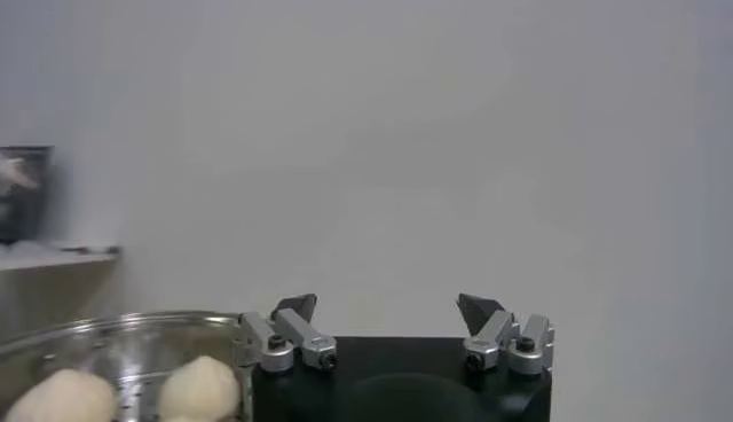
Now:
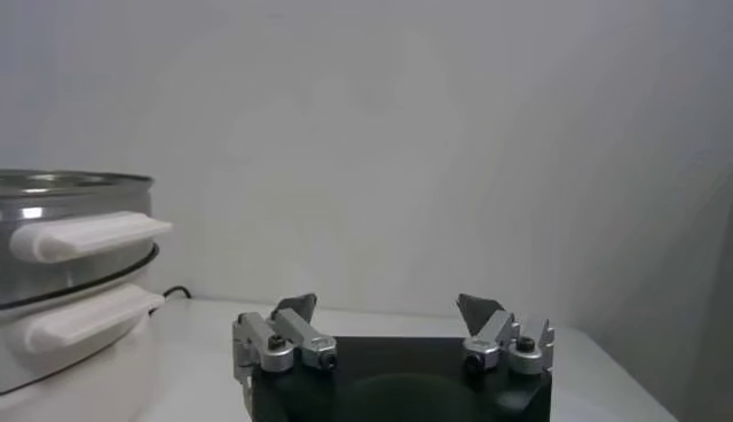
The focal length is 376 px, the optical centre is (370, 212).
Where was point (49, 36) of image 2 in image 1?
[244, 159]
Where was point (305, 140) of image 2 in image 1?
[471, 272]
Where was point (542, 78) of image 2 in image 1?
out of view
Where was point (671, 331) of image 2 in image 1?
out of view
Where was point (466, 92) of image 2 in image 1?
[708, 229]
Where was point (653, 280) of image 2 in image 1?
out of view
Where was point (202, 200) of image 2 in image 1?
[355, 322]
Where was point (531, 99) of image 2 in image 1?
out of view
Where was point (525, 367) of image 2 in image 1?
on the gripper
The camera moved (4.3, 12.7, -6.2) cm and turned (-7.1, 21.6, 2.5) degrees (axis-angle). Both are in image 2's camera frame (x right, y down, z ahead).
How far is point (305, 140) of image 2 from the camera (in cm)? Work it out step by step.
In image 1: (471, 272)
Lens distortion: small
Corrected for the turn = (471, 272) rotated by (7.1, -21.6, -2.5) degrees = (328, 222)
Shift in y = 222 - 140 = 82 px
Pixels from centre = 222 - 212 = 10 px
Depth = (focal length × move down - pixels from centre × move ahead) / shift = (376 × 12.7 - 10 × (-6.2)) / 82 = (4775.2 - (-62)) / 82 = 4837.2 / 82 = 59.0 cm
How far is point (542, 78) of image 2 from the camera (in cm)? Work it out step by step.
In image 1: out of view, so can't triangulate
Estimated depth ≈ 53.2 cm
